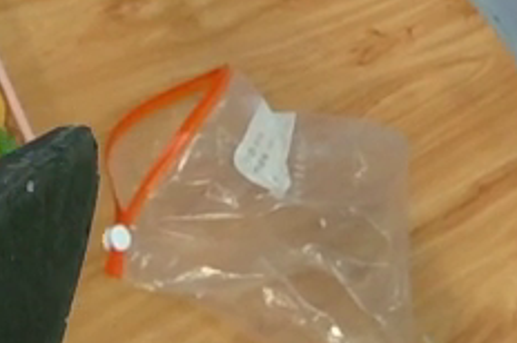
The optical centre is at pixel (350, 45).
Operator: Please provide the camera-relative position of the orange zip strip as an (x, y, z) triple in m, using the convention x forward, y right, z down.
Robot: (0.574, -0.111, 0.062)
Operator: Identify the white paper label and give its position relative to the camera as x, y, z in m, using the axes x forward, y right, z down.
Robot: (0.608, -0.063, 0.079)
